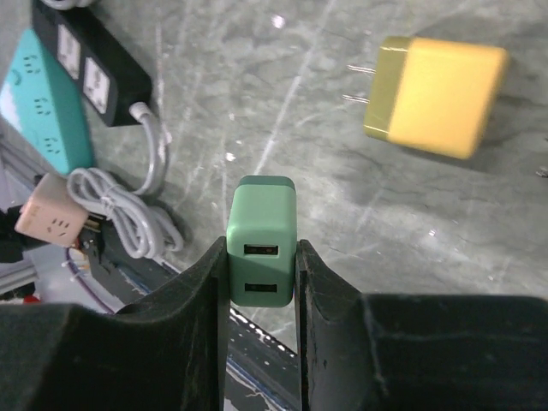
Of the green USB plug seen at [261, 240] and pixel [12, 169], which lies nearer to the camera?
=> the green USB plug seen at [261, 240]
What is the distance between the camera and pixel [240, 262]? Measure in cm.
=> 12.6 centimeters
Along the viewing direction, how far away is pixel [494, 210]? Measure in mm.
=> 147 millimeters
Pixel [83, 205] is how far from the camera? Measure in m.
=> 0.363 meters
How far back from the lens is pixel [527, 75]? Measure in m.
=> 0.127 meters
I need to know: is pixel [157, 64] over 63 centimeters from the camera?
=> no
